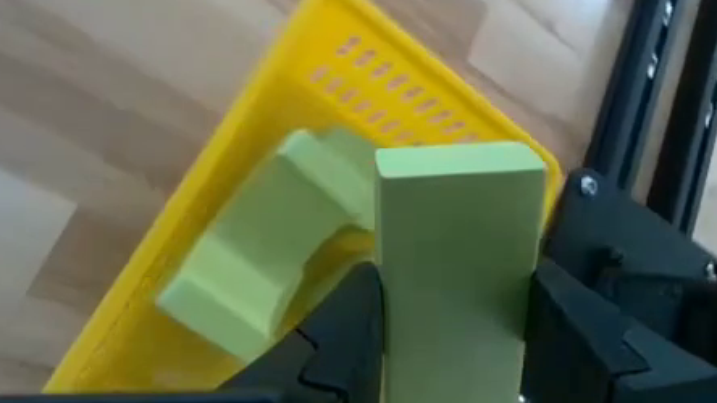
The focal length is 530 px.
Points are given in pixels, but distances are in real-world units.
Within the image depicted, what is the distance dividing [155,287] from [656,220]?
245 millimetres

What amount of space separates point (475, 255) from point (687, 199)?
0.261 m

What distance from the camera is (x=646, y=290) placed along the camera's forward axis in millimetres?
206

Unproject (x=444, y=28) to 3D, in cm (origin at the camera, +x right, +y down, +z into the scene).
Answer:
(4.2, -8.3, 24.8)

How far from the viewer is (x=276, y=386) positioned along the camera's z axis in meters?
0.061

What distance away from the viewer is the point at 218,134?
0.481 feet

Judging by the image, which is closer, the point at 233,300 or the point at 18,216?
the point at 233,300

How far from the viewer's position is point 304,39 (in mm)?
166

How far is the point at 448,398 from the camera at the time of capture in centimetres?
10.5

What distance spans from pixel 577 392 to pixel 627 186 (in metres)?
0.237

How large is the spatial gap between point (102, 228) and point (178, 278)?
6.3 cm

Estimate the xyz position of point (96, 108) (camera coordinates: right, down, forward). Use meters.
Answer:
(-0.091, -0.032, 0.188)

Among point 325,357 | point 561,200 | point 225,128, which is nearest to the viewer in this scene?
point 325,357

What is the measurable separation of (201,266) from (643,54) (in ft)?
0.866

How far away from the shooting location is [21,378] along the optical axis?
17.6 cm

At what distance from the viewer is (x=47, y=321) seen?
17.9cm

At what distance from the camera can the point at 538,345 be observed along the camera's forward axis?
0.250 feet

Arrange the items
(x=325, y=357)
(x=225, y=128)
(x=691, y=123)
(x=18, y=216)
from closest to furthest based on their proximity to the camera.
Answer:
(x=325, y=357), (x=225, y=128), (x=18, y=216), (x=691, y=123)

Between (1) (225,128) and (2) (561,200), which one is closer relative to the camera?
(1) (225,128)

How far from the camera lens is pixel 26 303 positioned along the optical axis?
0.178 metres

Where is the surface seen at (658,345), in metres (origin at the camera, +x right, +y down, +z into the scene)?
(0.040, 0.019, 0.067)

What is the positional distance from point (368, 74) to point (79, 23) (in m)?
0.101
